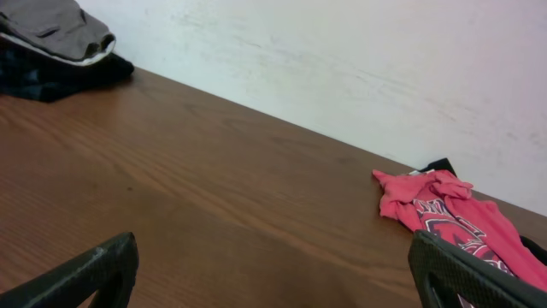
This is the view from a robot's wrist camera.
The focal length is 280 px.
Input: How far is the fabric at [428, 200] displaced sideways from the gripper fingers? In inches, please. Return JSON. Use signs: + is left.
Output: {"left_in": -10.2}
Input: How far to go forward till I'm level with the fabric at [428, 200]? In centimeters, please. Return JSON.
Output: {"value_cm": 31.2}
